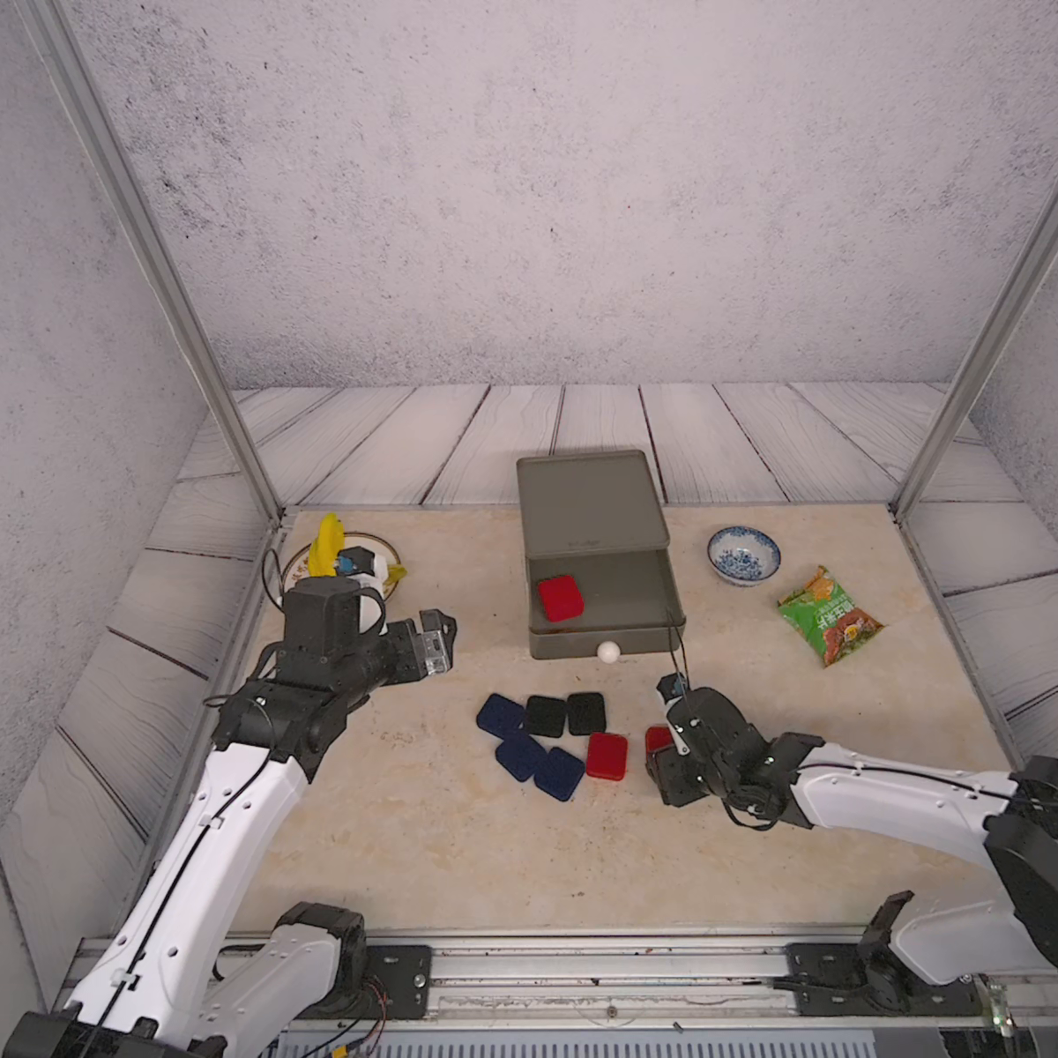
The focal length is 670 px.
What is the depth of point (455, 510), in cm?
125.7
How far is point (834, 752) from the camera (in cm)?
61.1
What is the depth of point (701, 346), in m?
1.033
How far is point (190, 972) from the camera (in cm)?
40.8
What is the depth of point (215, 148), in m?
0.819
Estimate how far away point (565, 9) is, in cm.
72.4
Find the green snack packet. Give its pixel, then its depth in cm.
(823, 611), 101.2 cm
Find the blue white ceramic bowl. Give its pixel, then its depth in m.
(745, 557), 1.138 m
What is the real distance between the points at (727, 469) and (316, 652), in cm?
86.9
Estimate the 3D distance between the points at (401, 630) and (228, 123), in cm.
65.5
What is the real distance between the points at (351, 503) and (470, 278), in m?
0.510
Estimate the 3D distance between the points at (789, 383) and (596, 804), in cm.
72.3
